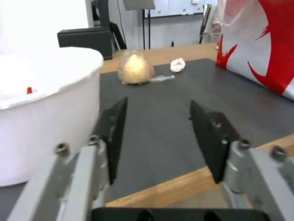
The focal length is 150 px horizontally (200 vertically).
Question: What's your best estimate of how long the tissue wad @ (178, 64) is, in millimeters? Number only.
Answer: 52

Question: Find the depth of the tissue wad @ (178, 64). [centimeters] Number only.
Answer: 49.0

